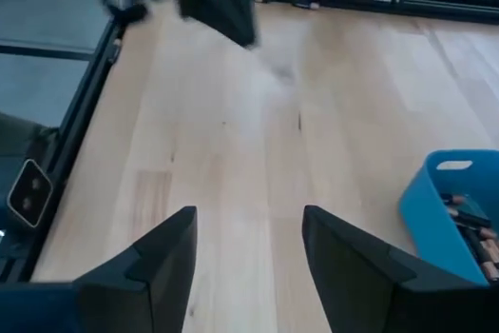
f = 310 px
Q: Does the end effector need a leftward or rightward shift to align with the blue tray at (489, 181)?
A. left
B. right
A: B.
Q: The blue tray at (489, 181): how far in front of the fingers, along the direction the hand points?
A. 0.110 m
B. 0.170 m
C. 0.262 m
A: B.
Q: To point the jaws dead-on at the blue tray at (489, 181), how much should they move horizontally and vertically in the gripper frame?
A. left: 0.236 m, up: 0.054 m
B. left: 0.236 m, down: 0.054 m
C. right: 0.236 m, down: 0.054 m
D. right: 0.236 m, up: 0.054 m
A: C.
